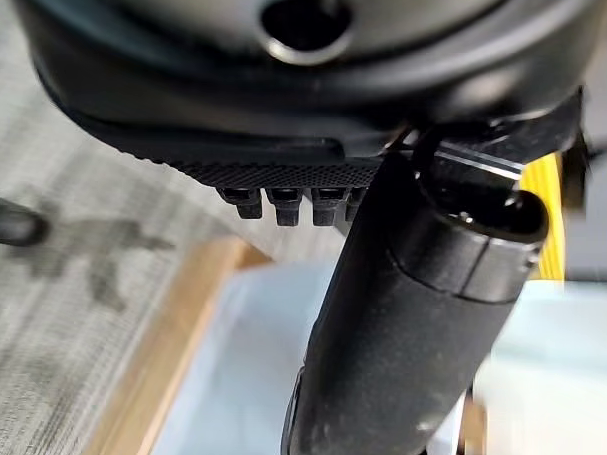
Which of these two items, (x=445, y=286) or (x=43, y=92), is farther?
(x=43, y=92)

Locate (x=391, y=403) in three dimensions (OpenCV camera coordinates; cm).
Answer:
(2.3, 4.6, 7.7)

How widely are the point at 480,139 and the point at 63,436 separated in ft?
2.410

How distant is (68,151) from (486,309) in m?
0.683

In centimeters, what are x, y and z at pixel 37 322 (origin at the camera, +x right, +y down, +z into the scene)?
(-43.6, 15.6, 50.3)

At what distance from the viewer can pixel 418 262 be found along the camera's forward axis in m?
0.061

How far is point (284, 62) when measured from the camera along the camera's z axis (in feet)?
0.167

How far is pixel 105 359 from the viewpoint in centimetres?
56.2

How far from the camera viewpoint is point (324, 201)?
0.132 meters

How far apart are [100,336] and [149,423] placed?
0.197 m

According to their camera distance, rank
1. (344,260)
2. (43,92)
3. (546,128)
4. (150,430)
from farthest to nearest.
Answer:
(43,92)
(150,430)
(344,260)
(546,128)

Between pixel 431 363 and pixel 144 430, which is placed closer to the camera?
pixel 431 363

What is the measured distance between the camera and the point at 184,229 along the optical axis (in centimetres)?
68.4

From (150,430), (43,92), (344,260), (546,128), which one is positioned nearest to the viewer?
(546,128)

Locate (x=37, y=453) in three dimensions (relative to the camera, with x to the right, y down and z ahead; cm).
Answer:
(-43.7, 37.1, 48.4)

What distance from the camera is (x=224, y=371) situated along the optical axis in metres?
0.406

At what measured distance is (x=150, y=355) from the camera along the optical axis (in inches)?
21.47

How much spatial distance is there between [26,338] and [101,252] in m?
0.171

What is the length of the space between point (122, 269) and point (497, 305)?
661 millimetres

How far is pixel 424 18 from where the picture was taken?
45mm

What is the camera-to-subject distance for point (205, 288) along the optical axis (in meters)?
0.544
